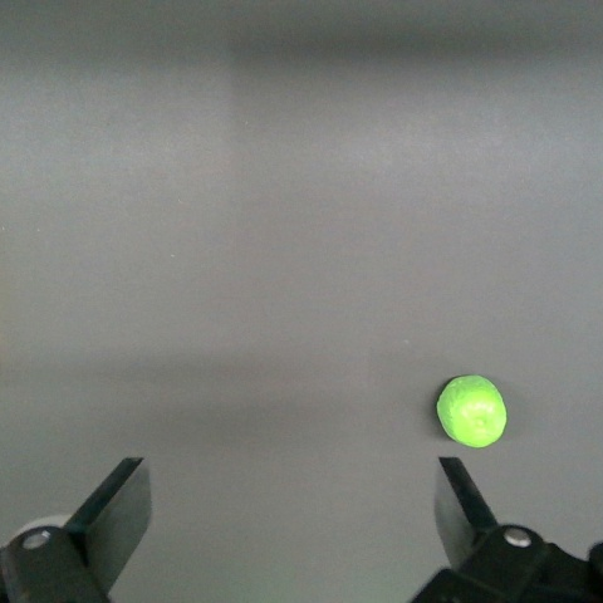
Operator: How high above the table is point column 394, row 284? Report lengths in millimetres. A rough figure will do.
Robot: Around 0 millimeters
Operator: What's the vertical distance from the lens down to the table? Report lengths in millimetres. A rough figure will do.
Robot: Around 567 millimeters
